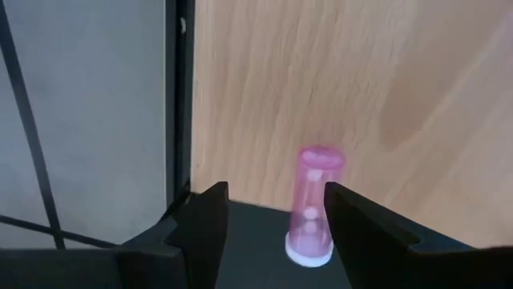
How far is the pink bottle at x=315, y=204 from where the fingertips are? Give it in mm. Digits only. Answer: 37
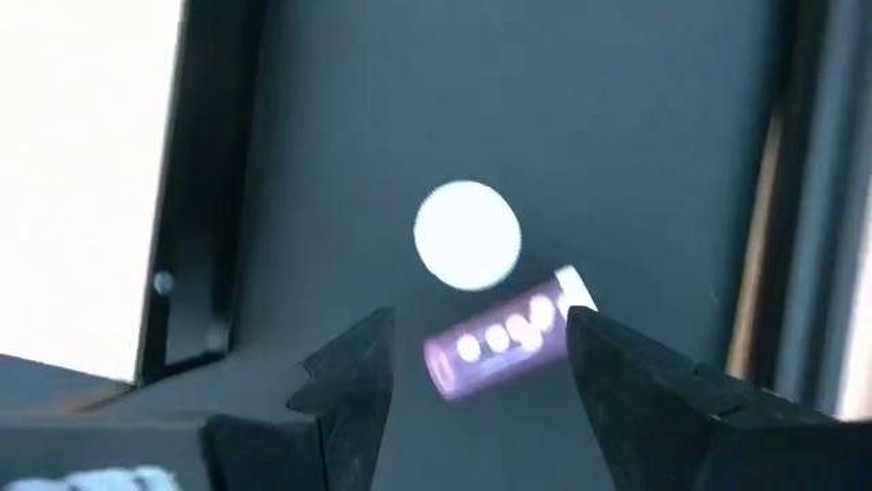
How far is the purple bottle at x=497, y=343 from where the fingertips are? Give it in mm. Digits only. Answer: 59
